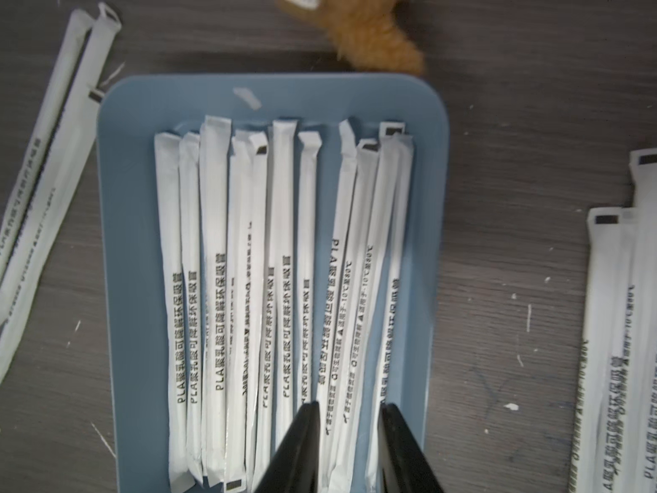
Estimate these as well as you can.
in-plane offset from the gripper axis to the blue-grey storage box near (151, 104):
117 millimeters to the left, 87 millimeters up
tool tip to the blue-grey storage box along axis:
113 millimeters
